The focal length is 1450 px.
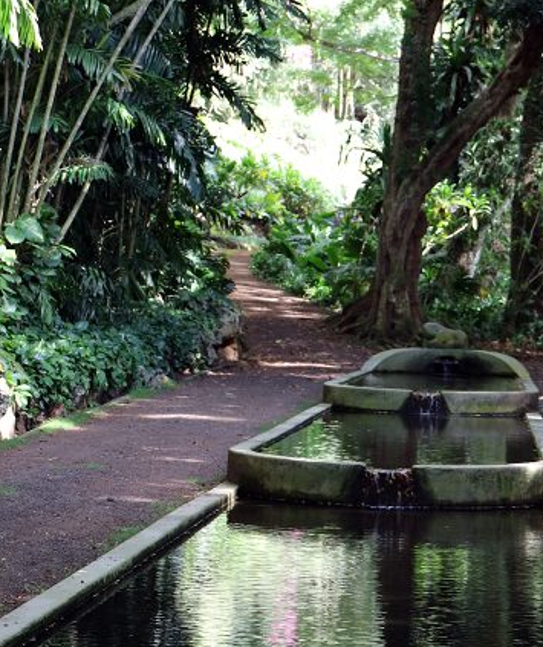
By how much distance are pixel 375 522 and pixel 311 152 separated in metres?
36.5

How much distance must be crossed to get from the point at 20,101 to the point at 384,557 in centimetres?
734

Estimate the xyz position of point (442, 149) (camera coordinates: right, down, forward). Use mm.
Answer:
(2522, -2560, 21455)

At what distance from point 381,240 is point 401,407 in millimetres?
7820

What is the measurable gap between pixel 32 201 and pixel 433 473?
6.29 m

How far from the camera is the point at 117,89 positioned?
14.9 metres

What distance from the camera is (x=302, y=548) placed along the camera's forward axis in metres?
8.51

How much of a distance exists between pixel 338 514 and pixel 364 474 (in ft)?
1.24

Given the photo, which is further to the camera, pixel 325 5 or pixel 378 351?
pixel 325 5

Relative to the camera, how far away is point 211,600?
705 centimetres

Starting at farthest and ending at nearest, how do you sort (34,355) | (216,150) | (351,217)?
(351,217)
(216,150)
(34,355)

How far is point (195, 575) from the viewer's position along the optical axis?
24.9ft

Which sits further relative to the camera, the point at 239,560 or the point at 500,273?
the point at 500,273

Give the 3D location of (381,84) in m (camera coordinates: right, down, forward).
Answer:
(3.18, -6.87, 42.15)

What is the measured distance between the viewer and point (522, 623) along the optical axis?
676cm

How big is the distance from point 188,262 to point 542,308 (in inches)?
253

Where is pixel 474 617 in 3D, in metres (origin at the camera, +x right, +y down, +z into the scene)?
(0.97, 1.40, 6.87)

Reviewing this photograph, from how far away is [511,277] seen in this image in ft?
75.4

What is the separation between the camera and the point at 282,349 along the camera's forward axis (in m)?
21.3

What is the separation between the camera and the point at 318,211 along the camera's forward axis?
36454 mm

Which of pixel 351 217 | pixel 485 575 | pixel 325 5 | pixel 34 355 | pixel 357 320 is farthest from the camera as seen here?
pixel 325 5

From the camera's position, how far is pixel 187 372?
1798cm

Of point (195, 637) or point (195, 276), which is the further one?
point (195, 276)
